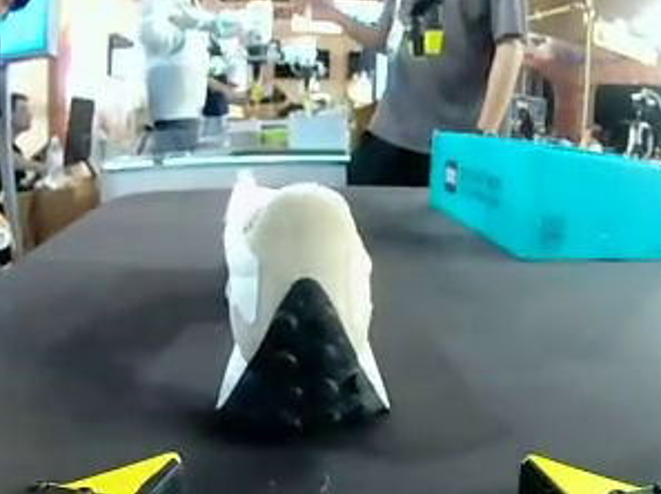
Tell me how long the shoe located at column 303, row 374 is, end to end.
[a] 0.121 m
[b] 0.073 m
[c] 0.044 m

[a]

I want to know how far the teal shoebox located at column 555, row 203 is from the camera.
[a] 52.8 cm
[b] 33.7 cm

[a]

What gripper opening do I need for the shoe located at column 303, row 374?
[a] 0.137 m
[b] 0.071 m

[b]

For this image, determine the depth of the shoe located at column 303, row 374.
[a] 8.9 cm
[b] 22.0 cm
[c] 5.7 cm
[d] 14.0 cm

[b]

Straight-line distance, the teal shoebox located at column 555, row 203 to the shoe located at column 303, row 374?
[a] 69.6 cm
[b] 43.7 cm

[b]

